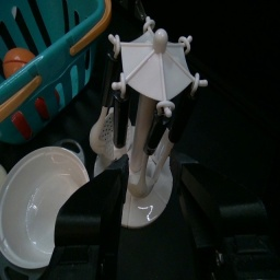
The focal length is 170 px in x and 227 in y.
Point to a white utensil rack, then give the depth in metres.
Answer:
[155, 66], 0.130 metres

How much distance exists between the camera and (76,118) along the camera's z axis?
335mm

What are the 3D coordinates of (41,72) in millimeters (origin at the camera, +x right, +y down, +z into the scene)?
(-124, -62, 211)

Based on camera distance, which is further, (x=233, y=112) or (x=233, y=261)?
(x=233, y=112)

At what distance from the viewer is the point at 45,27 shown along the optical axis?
0.356 meters

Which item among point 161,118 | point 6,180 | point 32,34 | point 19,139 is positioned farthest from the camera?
point 32,34

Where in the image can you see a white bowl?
(38, 202)

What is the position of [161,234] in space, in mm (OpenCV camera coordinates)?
(33, 114, 275)

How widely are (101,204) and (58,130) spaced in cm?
28.1

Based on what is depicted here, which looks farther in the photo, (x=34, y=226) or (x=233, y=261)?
(x=34, y=226)

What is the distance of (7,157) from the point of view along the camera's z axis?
0.956ft

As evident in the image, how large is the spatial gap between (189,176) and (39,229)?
243 millimetres

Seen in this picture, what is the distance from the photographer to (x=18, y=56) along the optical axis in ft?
0.973

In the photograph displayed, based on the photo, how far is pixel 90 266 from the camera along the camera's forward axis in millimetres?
67

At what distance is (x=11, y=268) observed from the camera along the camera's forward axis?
0.663ft

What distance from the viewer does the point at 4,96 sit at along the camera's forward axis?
188 millimetres

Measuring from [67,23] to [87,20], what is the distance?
5.68 inches

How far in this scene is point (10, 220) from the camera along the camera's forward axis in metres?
0.222

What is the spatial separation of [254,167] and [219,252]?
326mm
